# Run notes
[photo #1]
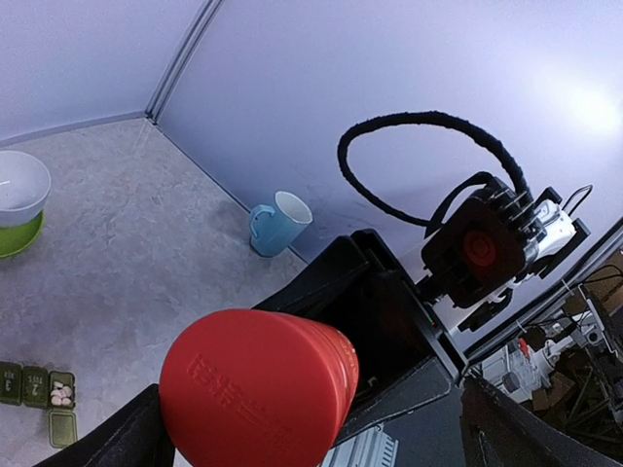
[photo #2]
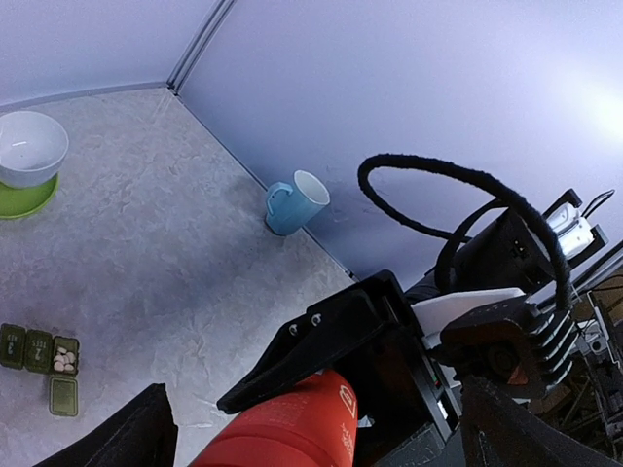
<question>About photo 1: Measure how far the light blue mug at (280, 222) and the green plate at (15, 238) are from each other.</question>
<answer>Roughly 423mm</answer>
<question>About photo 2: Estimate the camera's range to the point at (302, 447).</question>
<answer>Roughly 88mm</answer>
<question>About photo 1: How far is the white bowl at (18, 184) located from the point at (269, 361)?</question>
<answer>Roughly 486mm</answer>
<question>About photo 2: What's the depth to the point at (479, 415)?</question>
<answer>Roughly 81mm</answer>
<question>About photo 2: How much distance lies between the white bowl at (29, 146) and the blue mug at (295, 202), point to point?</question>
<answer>Roughly 435mm</answer>
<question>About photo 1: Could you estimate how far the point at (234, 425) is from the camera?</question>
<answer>Roughly 75mm</answer>
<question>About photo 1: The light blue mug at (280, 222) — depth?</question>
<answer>Roughly 592mm</answer>
